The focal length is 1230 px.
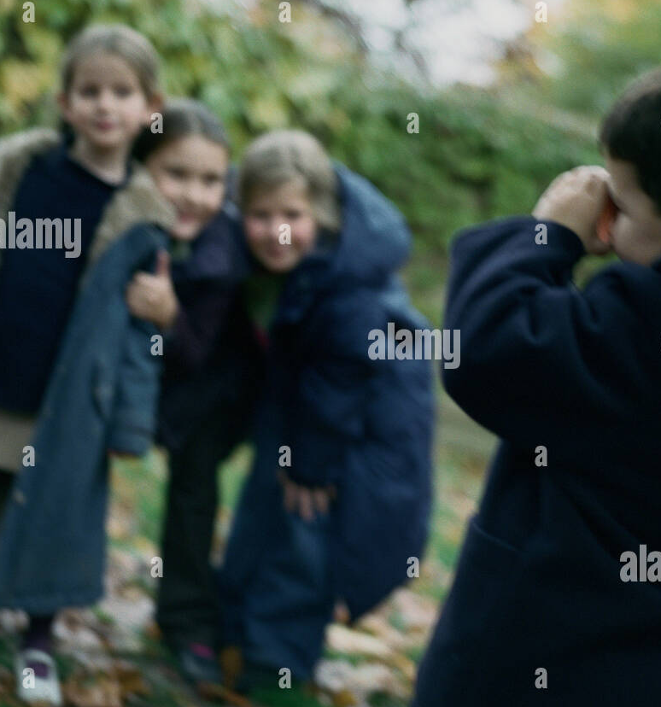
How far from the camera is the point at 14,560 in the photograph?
345 cm

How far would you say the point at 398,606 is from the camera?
5414 mm

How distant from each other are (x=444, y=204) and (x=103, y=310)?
6105 mm

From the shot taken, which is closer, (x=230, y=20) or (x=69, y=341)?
(x=69, y=341)

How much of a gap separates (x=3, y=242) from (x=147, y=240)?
395 mm

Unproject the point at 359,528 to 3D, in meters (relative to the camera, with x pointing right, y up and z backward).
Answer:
(0.09, -0.55, -3.90)

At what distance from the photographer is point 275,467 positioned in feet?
13.2

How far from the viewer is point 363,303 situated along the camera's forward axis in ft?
12.3

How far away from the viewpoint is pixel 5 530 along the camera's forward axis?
11.4 ft

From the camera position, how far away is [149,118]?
12.1 ft

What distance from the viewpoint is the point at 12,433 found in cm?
362

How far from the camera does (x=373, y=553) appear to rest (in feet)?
12.8

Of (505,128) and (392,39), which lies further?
(392,39)

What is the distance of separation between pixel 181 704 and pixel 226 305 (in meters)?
1.21

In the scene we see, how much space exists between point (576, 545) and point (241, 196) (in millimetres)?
2314

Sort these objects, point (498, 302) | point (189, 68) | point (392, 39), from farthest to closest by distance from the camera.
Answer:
point (392, 39), point (189, 68), point (498, 302)

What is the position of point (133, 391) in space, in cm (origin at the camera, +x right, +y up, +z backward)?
(-56, -11, -355)

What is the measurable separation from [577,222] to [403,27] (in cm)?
1125

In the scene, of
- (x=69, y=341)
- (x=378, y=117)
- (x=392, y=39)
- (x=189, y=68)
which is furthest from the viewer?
(x=392, y=39)

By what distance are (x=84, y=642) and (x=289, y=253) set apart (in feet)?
4.57

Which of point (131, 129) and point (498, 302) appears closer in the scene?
point (498, 302)

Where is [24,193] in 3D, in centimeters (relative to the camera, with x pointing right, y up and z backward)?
(-86, 45, -355)

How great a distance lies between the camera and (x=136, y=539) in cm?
524
